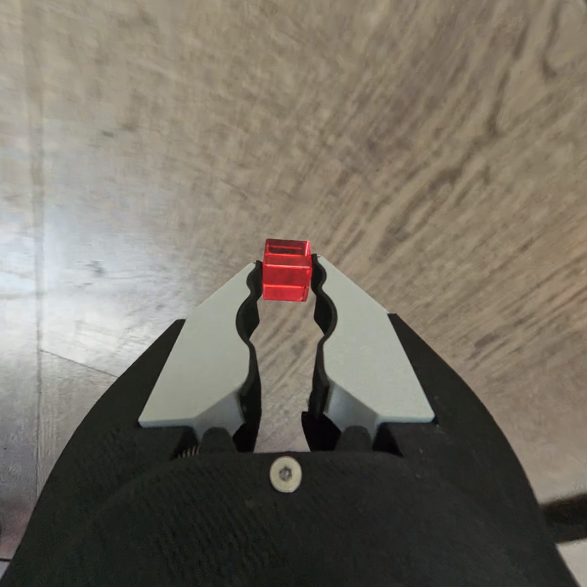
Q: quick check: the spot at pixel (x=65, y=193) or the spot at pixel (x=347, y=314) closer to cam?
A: the spot at pixel (x=347, y=314)
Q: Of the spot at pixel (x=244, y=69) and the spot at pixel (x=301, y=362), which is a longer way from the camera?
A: the spot at pixel (x=301, y=362)
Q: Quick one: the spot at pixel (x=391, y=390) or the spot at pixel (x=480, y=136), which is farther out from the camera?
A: the spot at pixel (x=480, y=136)
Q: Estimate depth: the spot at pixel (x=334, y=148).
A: roughly 17.1 cm
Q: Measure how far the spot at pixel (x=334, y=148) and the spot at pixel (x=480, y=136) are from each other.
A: roughly 8.7 cm
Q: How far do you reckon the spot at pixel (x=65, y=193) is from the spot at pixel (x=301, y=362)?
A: roughly 25.2 cm
